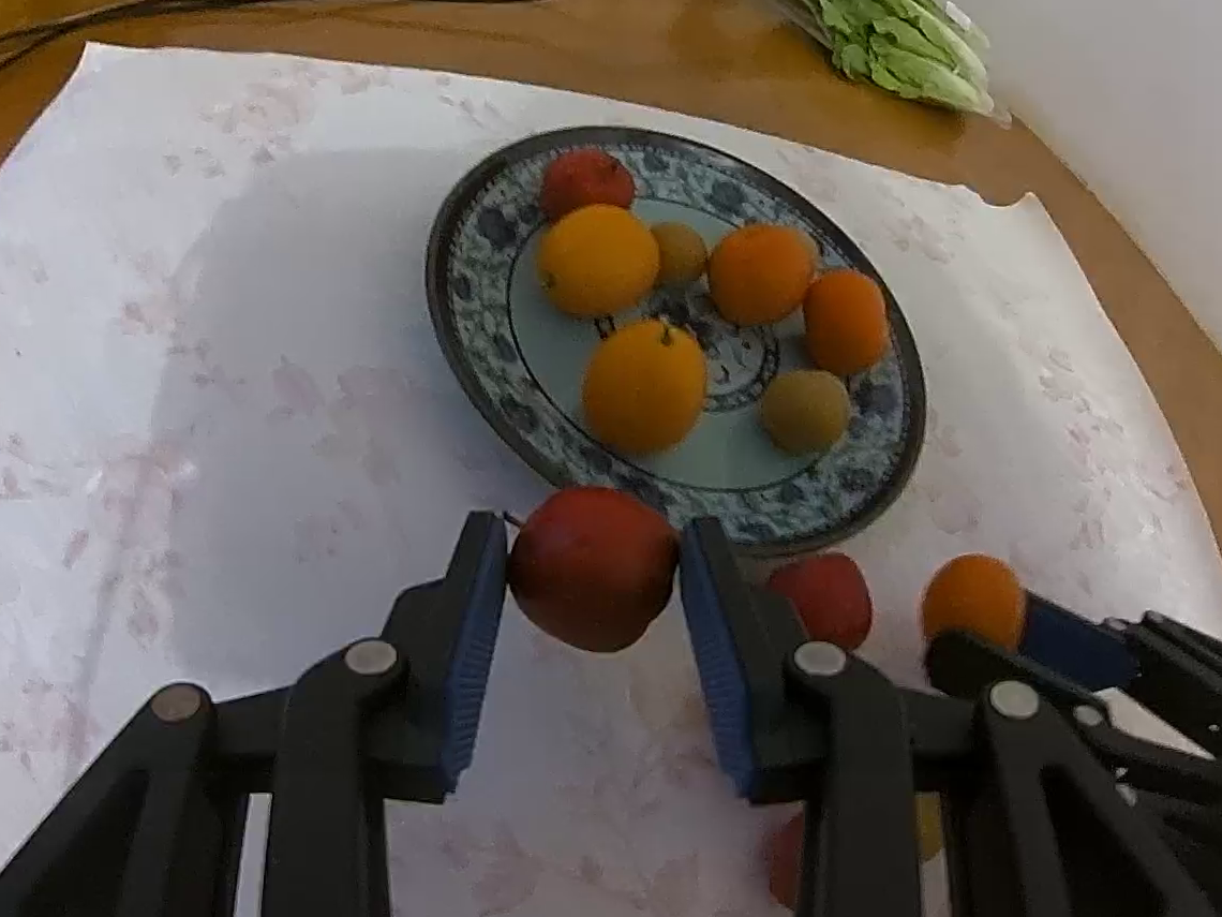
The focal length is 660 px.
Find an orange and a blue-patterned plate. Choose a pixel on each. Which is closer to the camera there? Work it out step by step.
Orange: at (646, 379), depth ≈ 16.3 cm
Blue-patterned plate: at (516, 354), depth ≈ 18.9 cm
Compare the depths: 16.3 < 18.9
Closer to the camera: orange
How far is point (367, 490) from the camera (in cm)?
15.9
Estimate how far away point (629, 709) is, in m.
0.144
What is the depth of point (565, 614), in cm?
11.9
